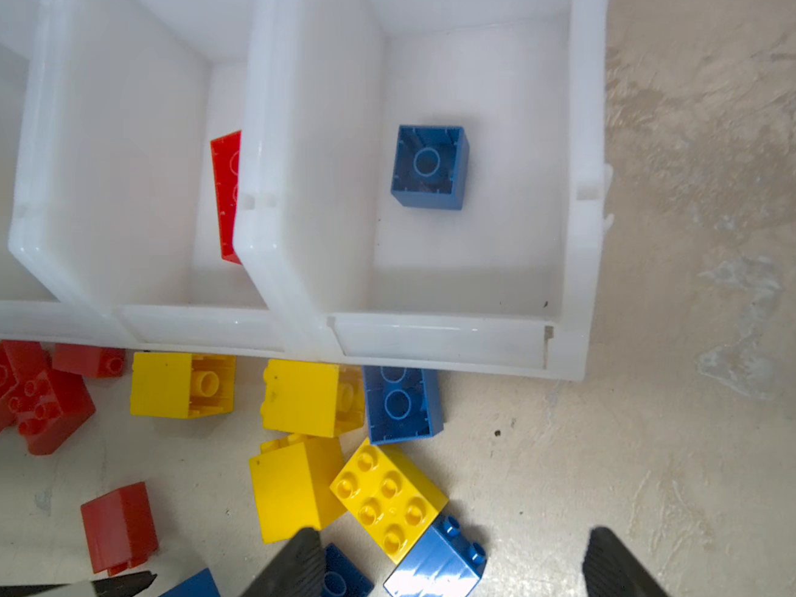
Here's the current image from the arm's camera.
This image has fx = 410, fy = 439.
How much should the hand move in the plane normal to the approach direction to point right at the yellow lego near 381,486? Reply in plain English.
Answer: It's 3.5 centimeters left and 6.2 centimeters down in the gripper's frame.
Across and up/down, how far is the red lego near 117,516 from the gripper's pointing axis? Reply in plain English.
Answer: Aligning the claw with the red lego near 117,516 in gripper coordinates takes 19.8 centimeters left and 11.3 centimeters down.
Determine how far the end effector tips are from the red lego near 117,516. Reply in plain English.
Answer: About 25.0 centimeters straight-line.
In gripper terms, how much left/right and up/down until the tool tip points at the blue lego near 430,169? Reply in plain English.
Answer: 1.3 centimeters left and 6.2 centimeters up.
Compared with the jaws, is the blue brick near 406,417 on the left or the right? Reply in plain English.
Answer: That's left.
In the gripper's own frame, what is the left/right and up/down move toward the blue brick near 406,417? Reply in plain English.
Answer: To center the blue brick near 406,417 on the tool axis, the gripper moves 2.5 centimeters left and 3.9 centimeters down.
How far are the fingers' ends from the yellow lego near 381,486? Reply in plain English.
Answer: That's about 10.7 centimeters.
